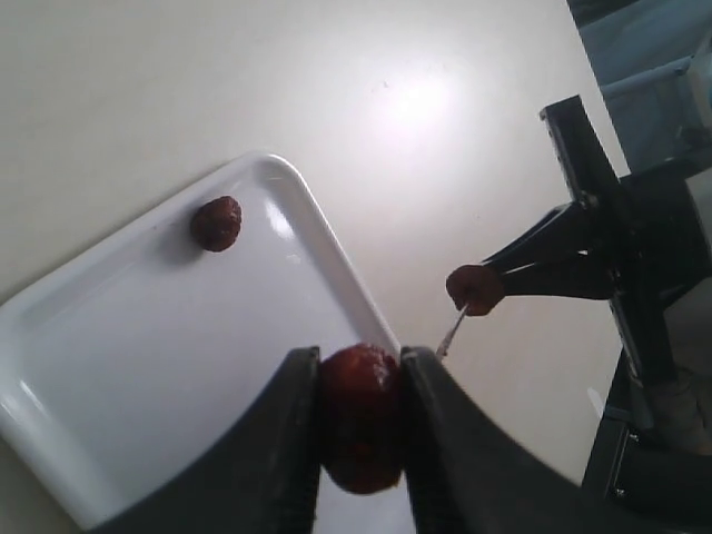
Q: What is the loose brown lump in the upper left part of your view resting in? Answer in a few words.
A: a white tray
Q: Need the closer of the held date at (358,423) and pixel (491,36) to the camera.
A: held date at (358,423)
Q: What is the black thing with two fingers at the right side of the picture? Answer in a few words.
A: another robot gripper
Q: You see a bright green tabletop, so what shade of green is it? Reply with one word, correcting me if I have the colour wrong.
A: Beige
Q: Tell me how far into the scene pixel (355,31) sits, measured from the camera. [cm] Just the number.
A: 41.1
Q: how far between pixel (36,457) and the held date at (358,423)
[cm] Just the number.
A: 16.8
